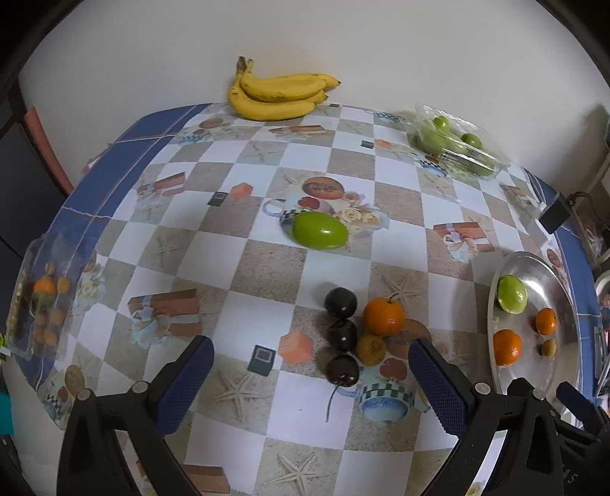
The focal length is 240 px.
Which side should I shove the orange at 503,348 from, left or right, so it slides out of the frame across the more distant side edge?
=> Right
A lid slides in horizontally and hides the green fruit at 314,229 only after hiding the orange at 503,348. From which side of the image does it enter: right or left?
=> Right
